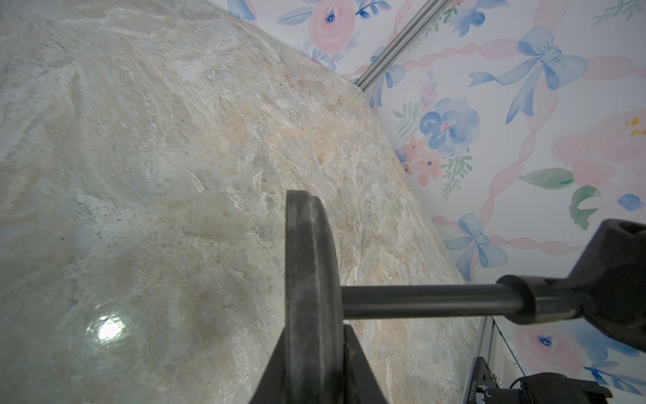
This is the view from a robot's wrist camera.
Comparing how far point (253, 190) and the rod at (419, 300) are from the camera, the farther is point (253, 190).
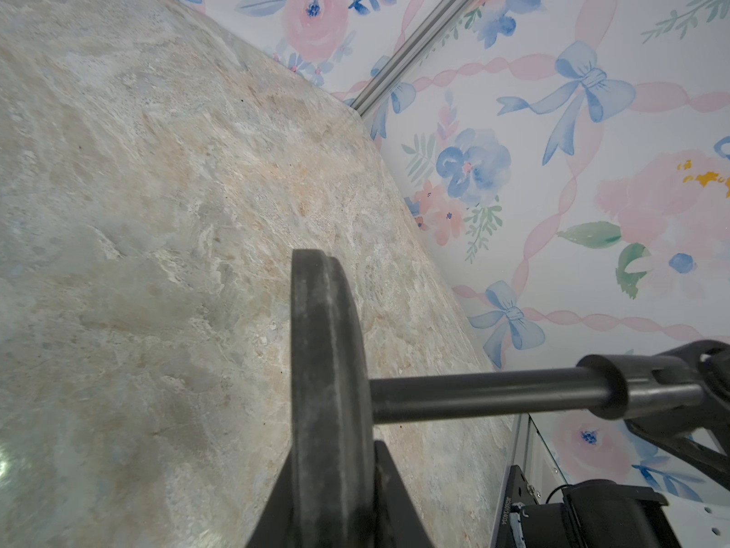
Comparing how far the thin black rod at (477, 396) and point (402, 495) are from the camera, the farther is the thin black rod at (477, 396).
